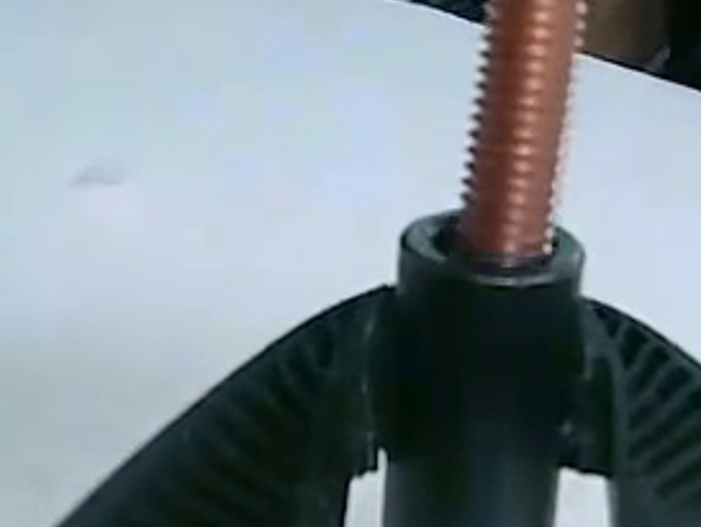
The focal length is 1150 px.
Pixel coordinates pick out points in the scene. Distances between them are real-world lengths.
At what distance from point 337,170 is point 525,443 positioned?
1.116 feet

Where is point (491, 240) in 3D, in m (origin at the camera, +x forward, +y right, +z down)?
(0.121, 0.015, -0.002)

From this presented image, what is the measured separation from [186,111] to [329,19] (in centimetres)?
11.7

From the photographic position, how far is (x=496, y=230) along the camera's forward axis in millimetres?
121

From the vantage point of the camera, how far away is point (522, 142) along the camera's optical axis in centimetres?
11.8

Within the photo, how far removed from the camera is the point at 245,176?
456 millimetres

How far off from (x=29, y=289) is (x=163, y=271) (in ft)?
0.133

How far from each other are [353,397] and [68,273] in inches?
11.82

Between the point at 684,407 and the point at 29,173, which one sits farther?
the point at 29,173

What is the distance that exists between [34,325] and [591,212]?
19.6 centimetres

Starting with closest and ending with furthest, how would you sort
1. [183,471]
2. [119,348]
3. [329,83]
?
[183,471]
[119,348]
[329,83]

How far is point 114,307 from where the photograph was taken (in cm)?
38.6

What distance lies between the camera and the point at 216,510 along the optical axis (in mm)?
99

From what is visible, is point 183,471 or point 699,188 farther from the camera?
point 699,188

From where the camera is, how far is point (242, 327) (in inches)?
14.74

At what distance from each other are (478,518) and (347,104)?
0.395 m

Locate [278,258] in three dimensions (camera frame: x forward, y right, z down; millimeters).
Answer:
(408, -24, -2)

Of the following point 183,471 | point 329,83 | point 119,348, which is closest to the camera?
point 183,471

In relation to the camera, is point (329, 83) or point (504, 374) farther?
point (329, 83)

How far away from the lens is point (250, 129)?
1.597 feet

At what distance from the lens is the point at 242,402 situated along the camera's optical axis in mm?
114

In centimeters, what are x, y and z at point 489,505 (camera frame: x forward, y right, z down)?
(12.6, 1.5, 2.6)

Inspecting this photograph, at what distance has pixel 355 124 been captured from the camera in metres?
0.493
